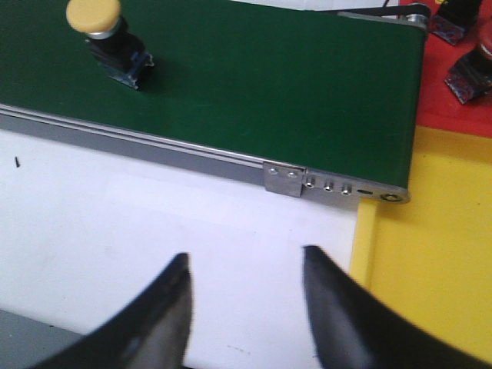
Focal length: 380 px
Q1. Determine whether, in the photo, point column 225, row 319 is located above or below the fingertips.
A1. below

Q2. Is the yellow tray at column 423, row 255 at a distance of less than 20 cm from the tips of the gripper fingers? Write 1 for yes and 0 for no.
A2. 0

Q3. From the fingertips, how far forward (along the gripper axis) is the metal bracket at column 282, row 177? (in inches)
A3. 7.7

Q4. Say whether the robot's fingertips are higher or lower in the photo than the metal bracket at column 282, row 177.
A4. lower

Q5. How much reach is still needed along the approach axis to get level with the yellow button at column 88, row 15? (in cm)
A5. 19.0

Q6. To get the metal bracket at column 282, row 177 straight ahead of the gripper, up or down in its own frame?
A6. down

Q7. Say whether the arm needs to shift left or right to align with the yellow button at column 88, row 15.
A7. left

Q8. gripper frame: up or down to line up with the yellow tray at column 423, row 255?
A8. down

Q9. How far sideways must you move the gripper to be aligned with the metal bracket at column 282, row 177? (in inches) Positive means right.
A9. +1.1

